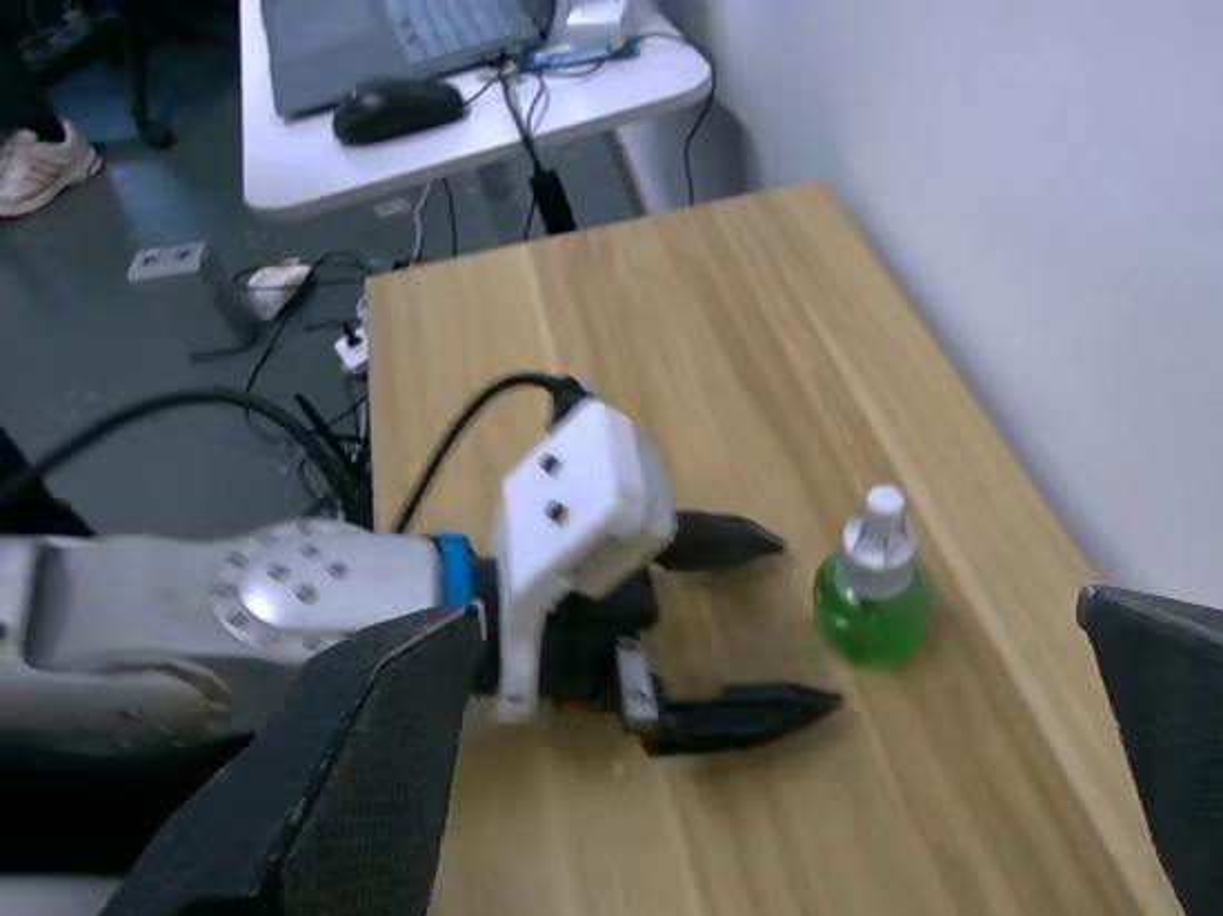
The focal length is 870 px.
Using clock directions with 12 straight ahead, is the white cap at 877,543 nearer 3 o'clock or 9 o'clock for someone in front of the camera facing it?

9 o'clock

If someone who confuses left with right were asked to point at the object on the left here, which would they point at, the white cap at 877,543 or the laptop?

the white cap

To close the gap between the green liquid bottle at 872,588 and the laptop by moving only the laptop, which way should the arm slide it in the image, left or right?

right

